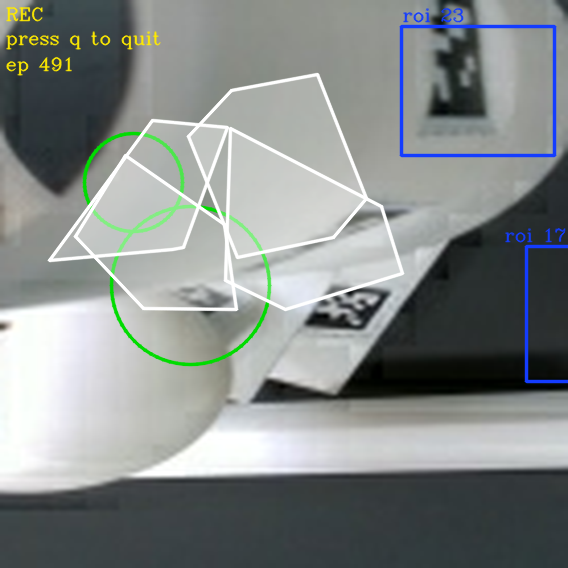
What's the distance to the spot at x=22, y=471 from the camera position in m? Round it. 0.17 m.
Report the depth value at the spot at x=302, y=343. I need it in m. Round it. 0.29 m.
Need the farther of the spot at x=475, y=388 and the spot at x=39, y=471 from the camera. The spot at x=475, y=388.
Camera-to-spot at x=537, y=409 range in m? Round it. 0.28 m.
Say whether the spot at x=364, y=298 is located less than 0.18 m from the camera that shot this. Nope.
